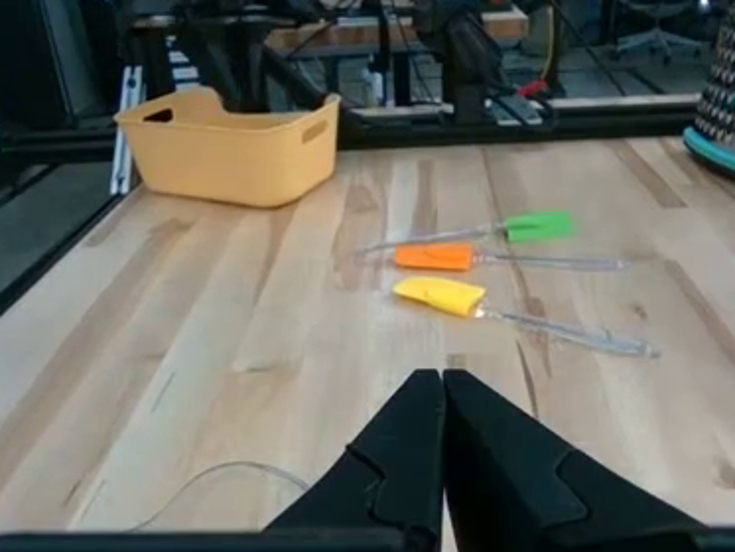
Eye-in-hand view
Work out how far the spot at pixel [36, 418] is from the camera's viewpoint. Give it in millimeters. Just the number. 362
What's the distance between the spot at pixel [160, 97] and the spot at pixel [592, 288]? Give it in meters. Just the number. 0.472
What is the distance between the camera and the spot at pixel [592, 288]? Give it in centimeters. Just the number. 43.5
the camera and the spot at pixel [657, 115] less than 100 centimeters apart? yes
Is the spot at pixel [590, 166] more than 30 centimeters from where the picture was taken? yes
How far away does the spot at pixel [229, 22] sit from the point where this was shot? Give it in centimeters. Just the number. 61.0
